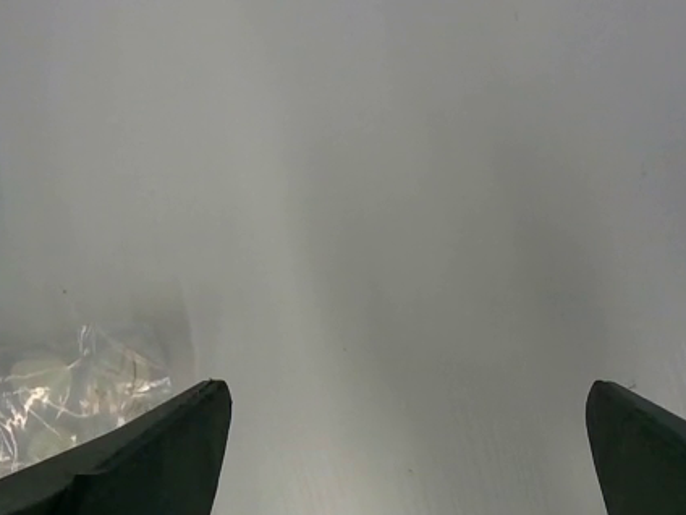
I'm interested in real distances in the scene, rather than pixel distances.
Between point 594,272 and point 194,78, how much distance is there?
24.9cm

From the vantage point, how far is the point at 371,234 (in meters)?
0.341

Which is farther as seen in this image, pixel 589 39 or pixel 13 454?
pixel 13 454

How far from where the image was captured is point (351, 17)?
36.4 cm

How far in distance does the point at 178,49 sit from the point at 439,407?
0.836 ft

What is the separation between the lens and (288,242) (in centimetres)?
35.3

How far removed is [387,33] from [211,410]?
27.3 centimetres

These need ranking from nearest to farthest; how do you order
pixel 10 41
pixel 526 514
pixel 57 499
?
pixel 57 499, pixel 526 514, pixel 10 41

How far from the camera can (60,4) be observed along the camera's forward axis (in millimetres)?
420

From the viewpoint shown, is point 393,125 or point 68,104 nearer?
point 393,125

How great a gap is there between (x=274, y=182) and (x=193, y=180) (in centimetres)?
4.9

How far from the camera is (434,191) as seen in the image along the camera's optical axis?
33.5cm

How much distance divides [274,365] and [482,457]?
121 mm

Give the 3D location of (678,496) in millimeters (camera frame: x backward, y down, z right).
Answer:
(-92, 38, 53)

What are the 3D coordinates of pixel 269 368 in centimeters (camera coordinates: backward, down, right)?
(-34.5, 6.0, -3.9)

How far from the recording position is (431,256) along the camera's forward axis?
0.330 metres

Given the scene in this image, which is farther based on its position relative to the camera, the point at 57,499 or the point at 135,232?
the point at 135,232

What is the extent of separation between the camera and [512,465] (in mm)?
301

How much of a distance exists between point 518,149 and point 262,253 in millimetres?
148

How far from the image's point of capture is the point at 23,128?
41.3cm

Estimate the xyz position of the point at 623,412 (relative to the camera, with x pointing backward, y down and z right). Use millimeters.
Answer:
(-118, 30, 56)

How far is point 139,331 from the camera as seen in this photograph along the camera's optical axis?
1.214ft

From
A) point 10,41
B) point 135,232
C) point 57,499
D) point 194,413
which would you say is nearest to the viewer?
point 57,499
